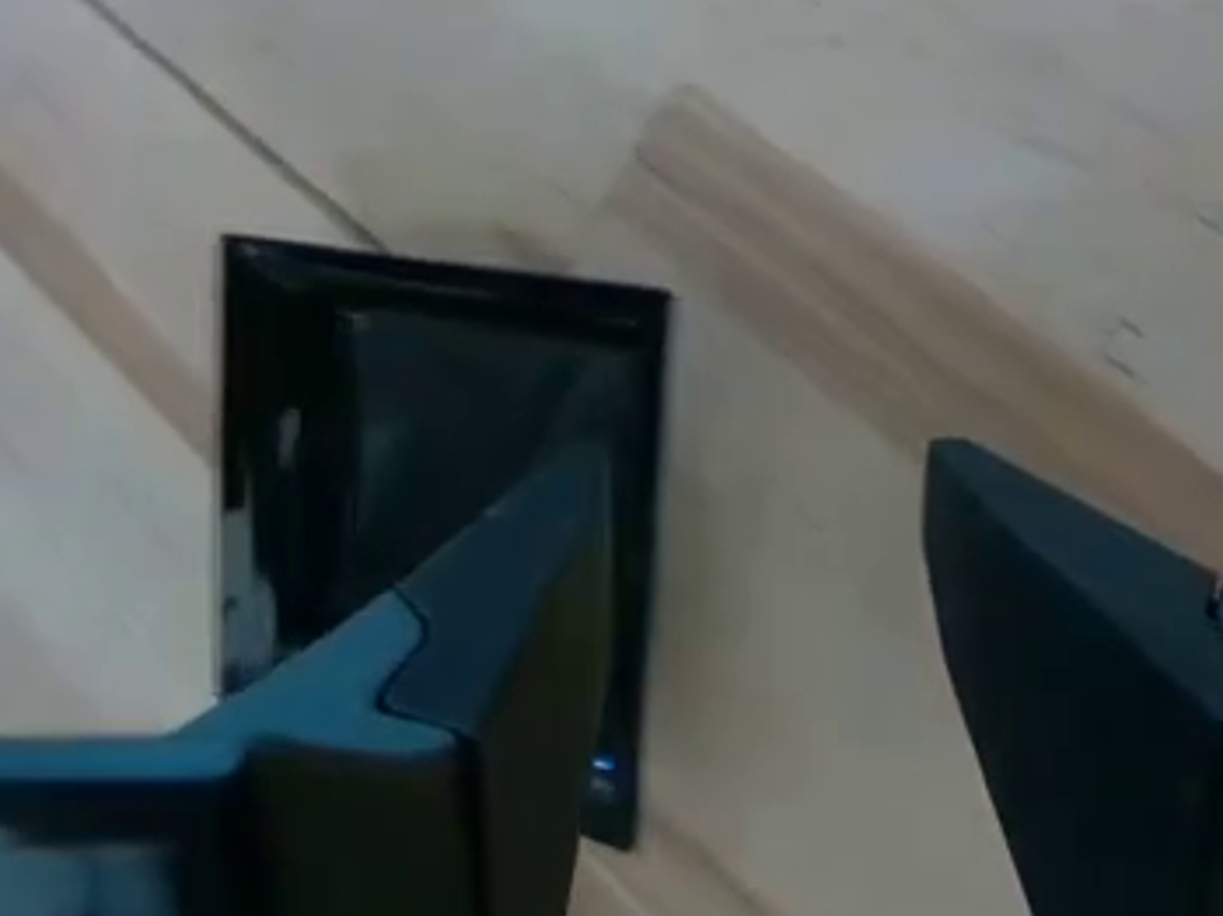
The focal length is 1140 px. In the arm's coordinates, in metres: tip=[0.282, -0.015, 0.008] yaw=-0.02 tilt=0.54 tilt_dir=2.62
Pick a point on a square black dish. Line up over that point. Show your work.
Square black dish: pixel (424, 372)
Where the gripper would land: (858, 458)
Gap right in the image ≈ -0.051 m
Gap up in the image ≈ 0.007 m
Image right, in the arm's axes = (cos(yaw), sin(yaw)) = (cos(-0.02), sin(-0.02)) = (1.000, -0.020)
Image up, in the arm's axes = (-sin(yaw), cos(yaw)) = (0.020, 1.000)
Move = gap right × image right + gap up × image up = -0.051 × (1.000, -0.020) + 0.007 × (0.020, 1.000) = (-0.051, 0.008) m
Target = tip + move = (0.282, -0.015) + (-0.051, 0.008) = (0.231, -0.007) m
Length of the move = √((-0.051)² + 0.008²) = 0.052 m
Lined up before moving (within 0.02 m)? 0.052 ≥ 0.02, so no
